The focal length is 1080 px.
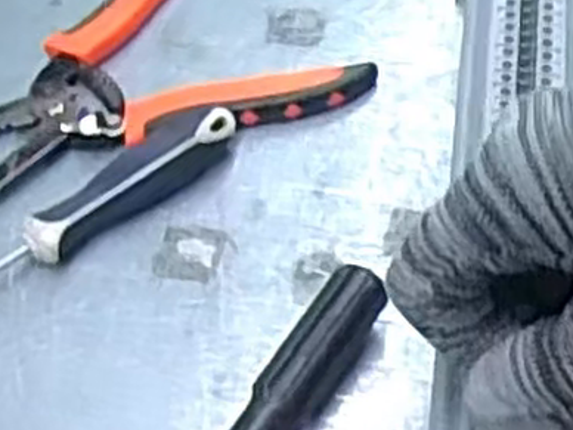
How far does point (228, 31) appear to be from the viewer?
0.457m

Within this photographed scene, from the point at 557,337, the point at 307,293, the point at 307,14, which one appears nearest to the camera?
the point at 557,337

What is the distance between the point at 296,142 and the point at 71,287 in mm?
103

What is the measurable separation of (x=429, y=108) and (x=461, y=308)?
16.4 centimetres

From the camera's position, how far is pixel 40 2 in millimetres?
473

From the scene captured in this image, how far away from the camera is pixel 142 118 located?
41.4cm

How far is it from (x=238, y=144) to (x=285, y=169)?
0.85 inches

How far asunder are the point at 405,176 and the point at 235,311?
8.5cm

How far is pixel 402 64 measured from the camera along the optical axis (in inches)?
17.35

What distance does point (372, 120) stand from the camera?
42.3cm

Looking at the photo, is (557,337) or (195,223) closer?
(557,337)

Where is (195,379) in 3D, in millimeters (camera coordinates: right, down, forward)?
(-31, 55, 361)

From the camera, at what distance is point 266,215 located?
400mm

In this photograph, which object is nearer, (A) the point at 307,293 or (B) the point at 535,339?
(B) the point at 535,339

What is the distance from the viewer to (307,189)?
407 millimetres

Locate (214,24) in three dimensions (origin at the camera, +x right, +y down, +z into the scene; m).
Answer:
(-0.030, -0.080, 0.460)

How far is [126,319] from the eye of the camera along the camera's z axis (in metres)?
0.376

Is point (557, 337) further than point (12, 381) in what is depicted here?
No

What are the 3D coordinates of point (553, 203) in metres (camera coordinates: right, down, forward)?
(0.063, -0.003, 0.252)

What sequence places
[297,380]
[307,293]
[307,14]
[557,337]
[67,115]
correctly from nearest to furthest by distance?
1. [557,337]
2. [297,380]
3. [307,293]
4. [67,115]
5. [307,14]

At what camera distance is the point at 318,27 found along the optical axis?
18.03 inches

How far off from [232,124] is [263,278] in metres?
0.064

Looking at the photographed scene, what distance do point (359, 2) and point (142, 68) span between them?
9.8 centimetres
